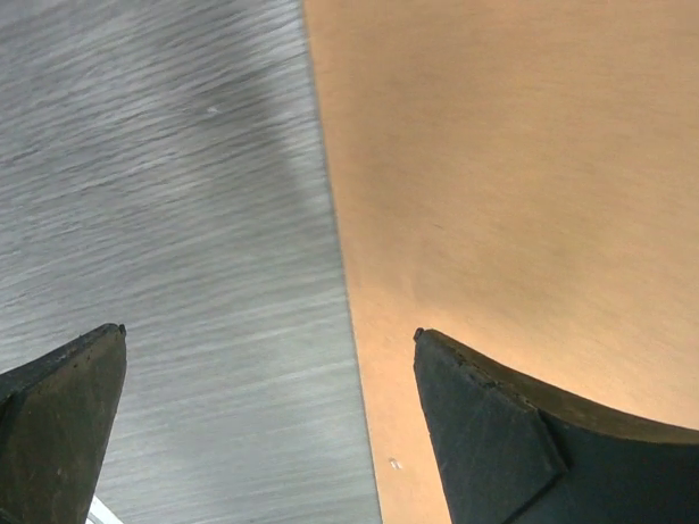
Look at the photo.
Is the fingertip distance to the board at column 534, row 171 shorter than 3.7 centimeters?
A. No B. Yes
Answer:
A
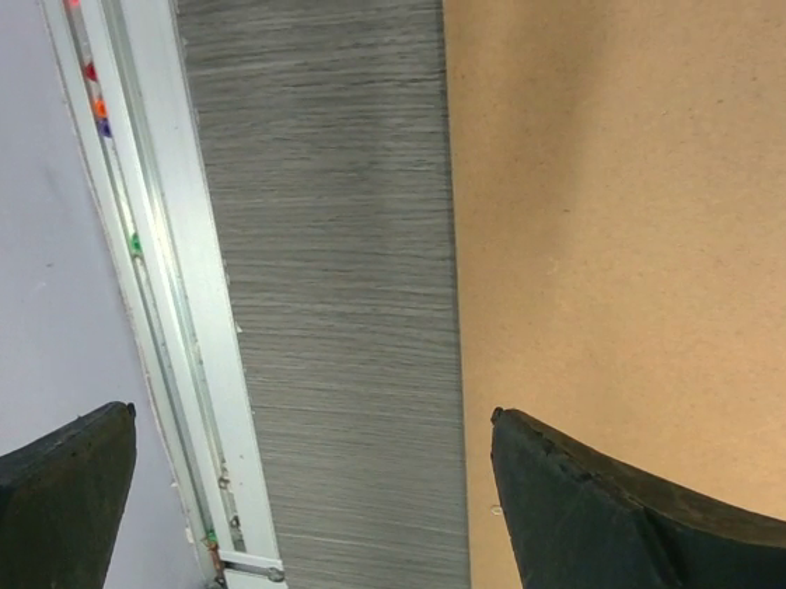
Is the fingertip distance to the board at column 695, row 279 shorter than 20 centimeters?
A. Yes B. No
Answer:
A
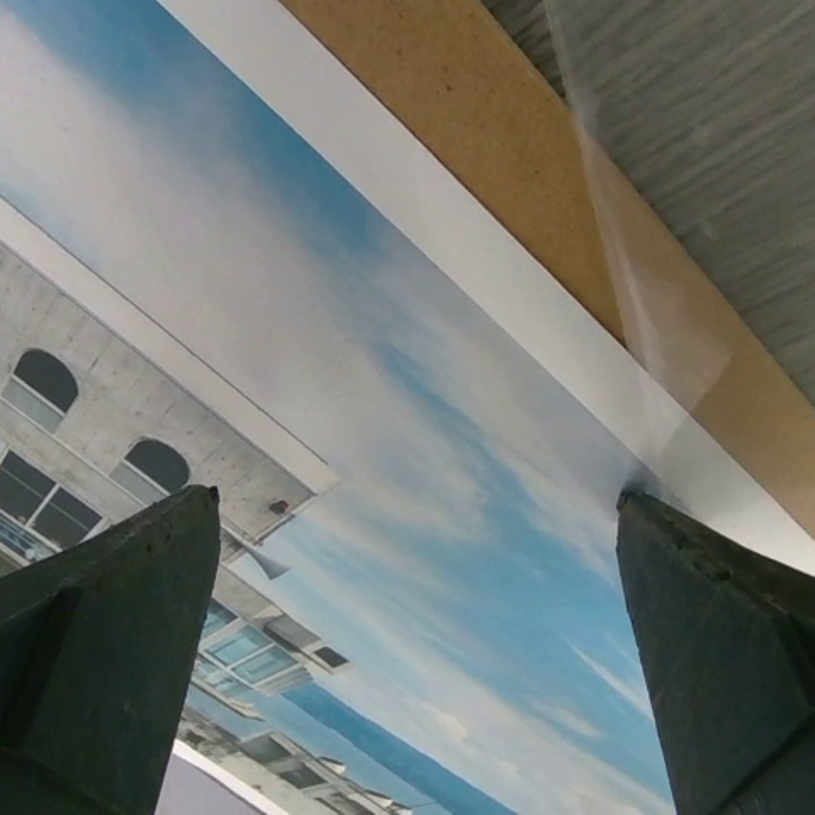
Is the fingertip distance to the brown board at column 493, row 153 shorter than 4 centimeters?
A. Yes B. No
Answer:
B
